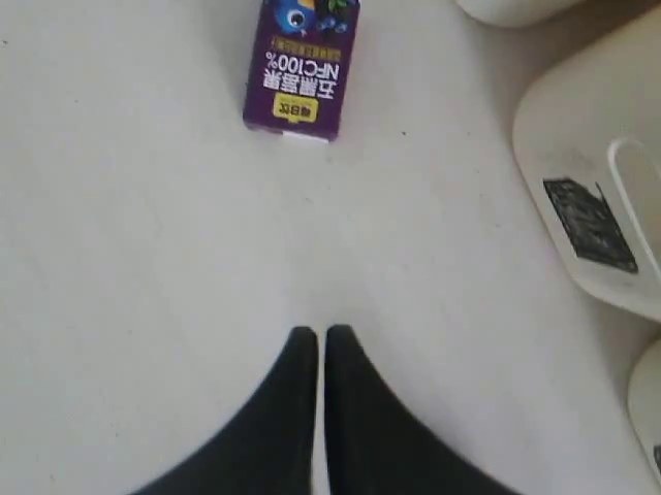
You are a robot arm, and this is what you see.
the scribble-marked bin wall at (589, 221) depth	26.4 centimetres
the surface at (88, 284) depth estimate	28.1 centimetres
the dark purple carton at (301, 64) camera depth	26.2 centimetres
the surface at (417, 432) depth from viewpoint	7.5 centimetres
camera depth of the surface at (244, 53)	28.9 centimetres
